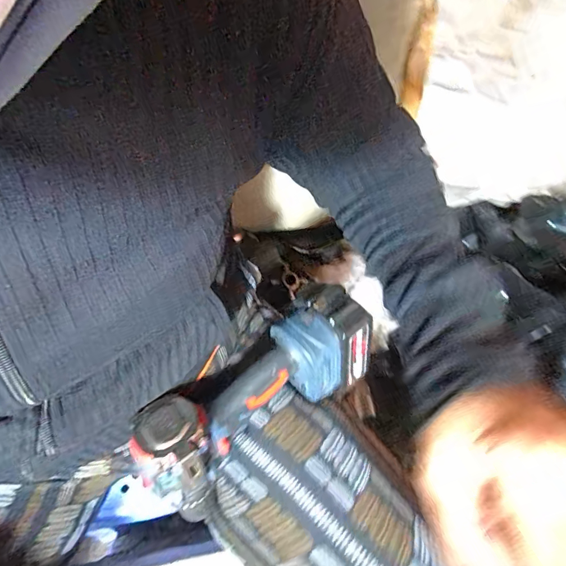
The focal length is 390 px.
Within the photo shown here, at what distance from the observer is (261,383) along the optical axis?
1.211ft

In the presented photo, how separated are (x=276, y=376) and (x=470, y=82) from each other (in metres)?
0.722

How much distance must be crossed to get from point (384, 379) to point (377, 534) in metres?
0.488

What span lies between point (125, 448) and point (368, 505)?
0.227m

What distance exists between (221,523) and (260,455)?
8.9 cm

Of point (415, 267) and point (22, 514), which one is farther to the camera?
point (22, 514)

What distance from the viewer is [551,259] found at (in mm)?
808

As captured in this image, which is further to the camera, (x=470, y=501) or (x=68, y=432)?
(x=68, y=432)

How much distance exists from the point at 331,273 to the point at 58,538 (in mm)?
716

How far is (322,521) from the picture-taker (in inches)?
13.68

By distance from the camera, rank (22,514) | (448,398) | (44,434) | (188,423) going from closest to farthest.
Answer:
(448,398) → (44,434) → (188,423) → (22,514)

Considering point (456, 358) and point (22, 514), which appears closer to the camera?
point (456, 358)

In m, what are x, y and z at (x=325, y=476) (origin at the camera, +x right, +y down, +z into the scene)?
(0.039, 0.175, 0.364)

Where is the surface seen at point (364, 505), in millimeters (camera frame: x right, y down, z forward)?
(72, 194, 352)

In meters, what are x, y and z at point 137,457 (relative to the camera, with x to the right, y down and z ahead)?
(-0.111, 0.133, 0.305)

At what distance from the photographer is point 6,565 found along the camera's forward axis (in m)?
0.361

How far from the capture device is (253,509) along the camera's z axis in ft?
1.215

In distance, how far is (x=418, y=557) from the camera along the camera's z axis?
0.343 meters

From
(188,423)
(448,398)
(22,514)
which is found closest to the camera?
(448,398)

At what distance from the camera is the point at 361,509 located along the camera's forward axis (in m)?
0.350

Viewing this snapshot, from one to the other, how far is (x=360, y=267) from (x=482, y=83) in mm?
450

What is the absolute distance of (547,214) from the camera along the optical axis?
0.823 meters

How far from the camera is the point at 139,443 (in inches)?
12.28
